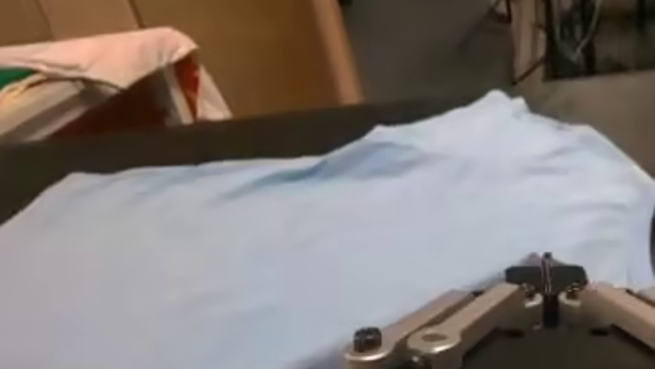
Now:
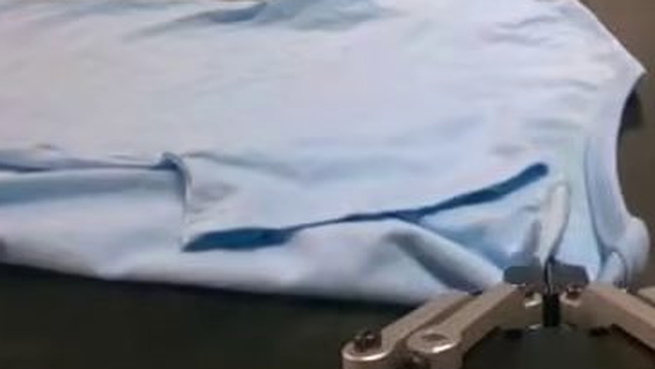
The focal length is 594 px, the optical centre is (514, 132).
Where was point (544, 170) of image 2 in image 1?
hidden
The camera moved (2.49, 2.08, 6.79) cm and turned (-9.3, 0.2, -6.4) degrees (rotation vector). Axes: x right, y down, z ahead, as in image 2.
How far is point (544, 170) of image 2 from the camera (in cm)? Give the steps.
In image 1: hidden, so can't triangulate
Depth ≈ 29.3 cm
